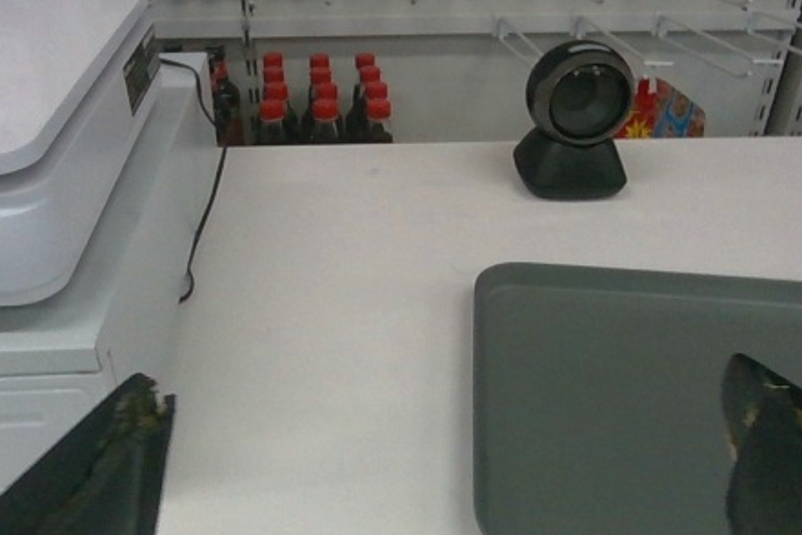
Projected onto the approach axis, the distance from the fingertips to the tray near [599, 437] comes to 0.214 metres.
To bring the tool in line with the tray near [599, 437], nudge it right.
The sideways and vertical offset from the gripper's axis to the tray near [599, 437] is 0.117 metres to the right and 0.238 metres down.
